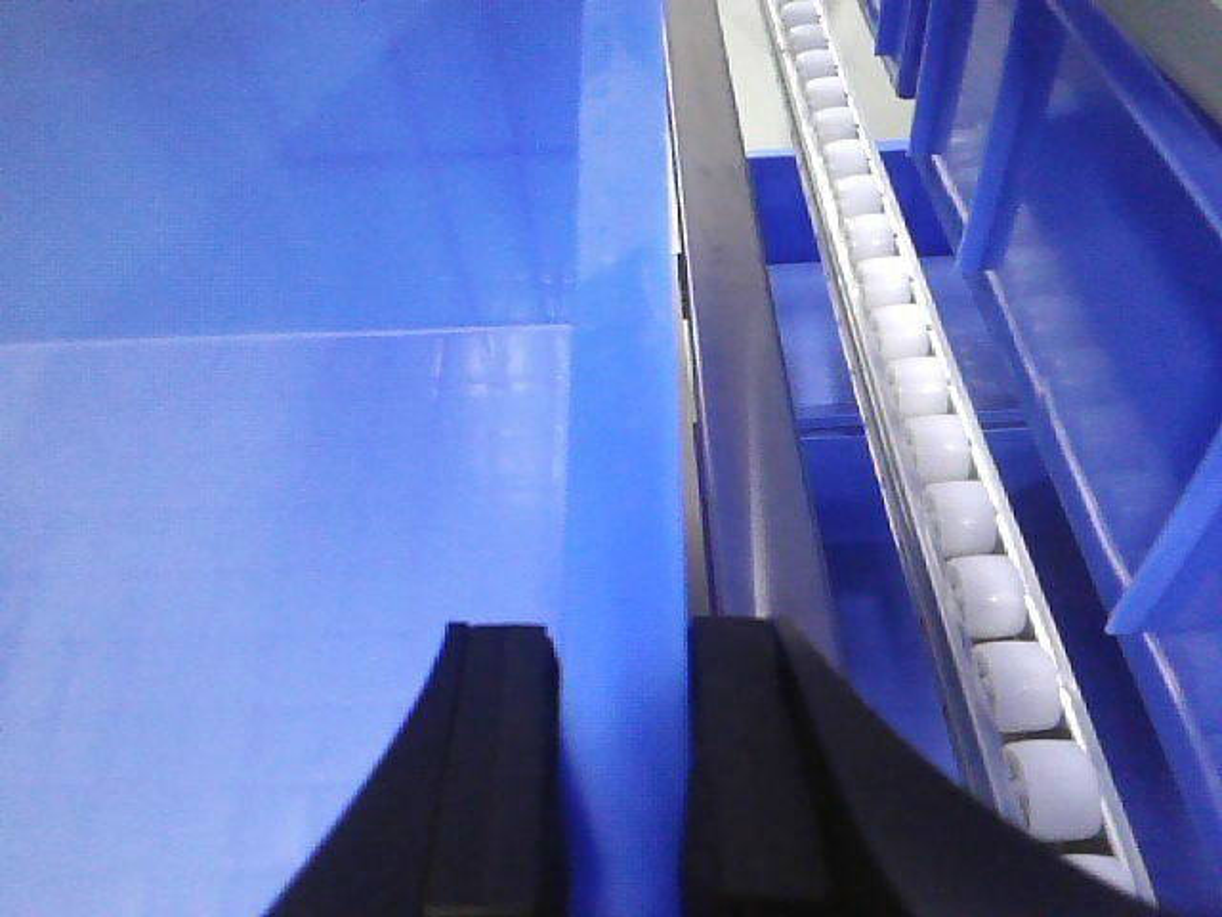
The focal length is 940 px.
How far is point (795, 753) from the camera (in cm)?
8.8
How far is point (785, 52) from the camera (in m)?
0.63
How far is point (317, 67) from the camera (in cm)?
25.0
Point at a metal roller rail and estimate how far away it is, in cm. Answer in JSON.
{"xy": [1028, 772], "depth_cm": 32.7}
